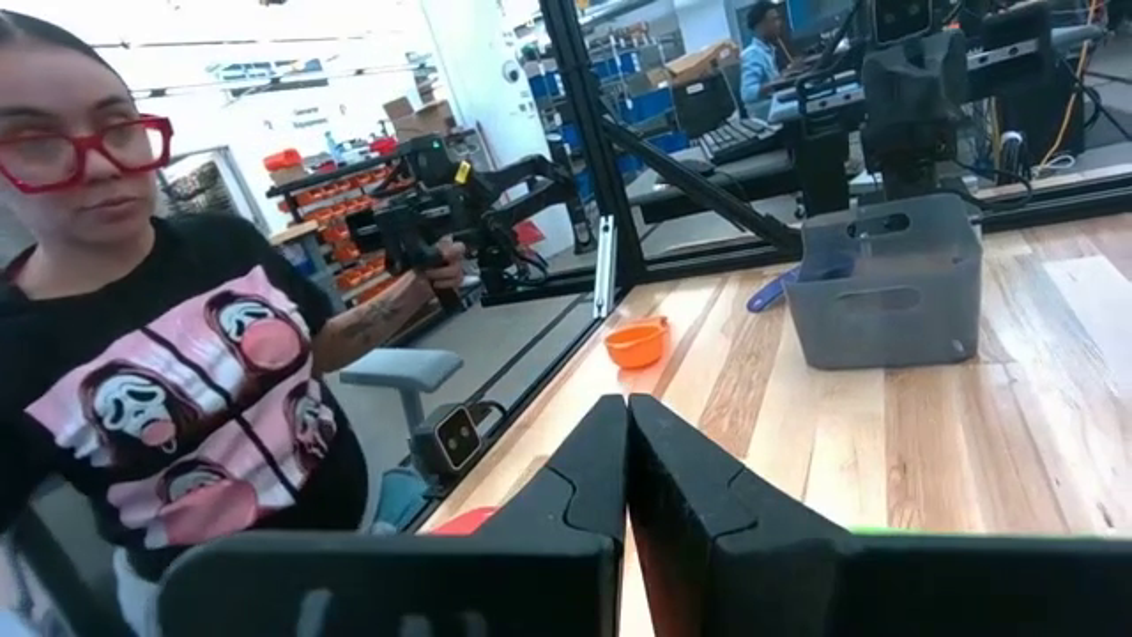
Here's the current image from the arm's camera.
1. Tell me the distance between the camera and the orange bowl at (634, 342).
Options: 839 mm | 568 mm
568 mm
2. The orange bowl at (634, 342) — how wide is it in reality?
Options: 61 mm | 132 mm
61 mm
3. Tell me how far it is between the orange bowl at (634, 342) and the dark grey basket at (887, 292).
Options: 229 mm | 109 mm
229 mm
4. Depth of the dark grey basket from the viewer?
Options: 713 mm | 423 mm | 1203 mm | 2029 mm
423 mm
